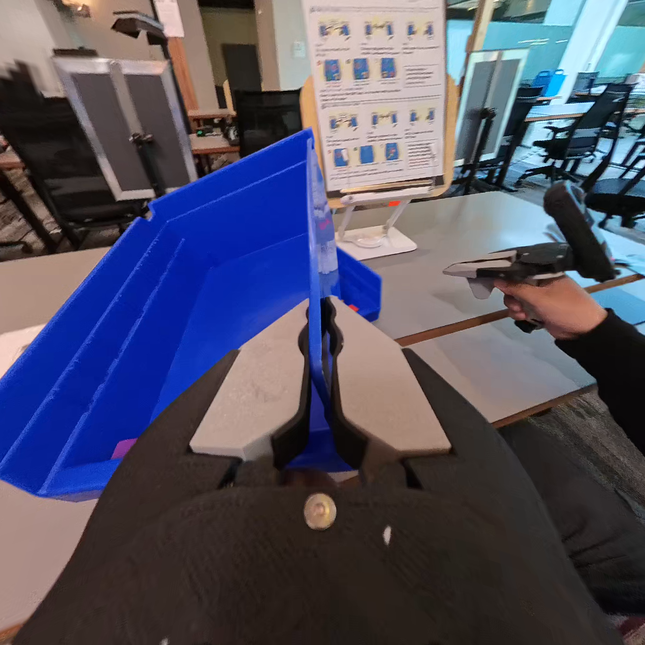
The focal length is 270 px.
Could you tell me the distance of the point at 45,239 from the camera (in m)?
2.25

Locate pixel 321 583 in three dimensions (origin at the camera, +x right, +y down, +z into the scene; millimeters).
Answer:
(0, 40, 42)

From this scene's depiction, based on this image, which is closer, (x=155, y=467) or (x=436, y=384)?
(x=155, y=467)

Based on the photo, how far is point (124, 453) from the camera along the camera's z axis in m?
0.20

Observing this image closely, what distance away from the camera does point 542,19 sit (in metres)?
4.90

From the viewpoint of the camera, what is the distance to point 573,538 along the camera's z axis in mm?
398

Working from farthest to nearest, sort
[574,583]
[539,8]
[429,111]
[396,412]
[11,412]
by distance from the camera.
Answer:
[539,8] → [429,111] → [11,412] → [396,412] → [574,583]

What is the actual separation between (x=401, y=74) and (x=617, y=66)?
7908 millimetres

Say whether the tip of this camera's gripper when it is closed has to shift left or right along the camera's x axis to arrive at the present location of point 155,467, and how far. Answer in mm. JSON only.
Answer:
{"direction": "left", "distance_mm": 37}

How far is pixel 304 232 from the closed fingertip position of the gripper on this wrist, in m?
0.22

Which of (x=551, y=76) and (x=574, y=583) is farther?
(x=551, y=76)

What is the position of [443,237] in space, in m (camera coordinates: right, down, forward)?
(0.342, -0.241, 0.765)

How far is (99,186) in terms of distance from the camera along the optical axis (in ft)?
5.54

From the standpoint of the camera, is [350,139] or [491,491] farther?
[350,139]

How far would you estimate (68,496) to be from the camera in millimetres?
156

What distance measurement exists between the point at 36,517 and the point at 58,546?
4.7 centimetres

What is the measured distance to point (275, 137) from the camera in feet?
6.05

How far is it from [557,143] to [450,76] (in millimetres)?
3803

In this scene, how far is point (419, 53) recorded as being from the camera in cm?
53.3

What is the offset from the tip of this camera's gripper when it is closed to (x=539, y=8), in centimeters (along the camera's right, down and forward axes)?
(389.3, -562.1, 470.5)

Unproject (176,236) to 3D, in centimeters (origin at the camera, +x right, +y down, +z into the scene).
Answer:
(-18.0, -10.7, 33.5)

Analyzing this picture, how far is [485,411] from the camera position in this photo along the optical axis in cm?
37.2

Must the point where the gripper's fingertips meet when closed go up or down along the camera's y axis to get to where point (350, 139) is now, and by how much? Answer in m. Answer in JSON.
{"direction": "up", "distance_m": 0.356}

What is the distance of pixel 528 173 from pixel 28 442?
15.701 feet

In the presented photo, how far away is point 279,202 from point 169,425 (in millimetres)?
306

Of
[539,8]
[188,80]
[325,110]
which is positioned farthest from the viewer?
[539,8]

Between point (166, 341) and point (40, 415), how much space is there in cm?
11.3
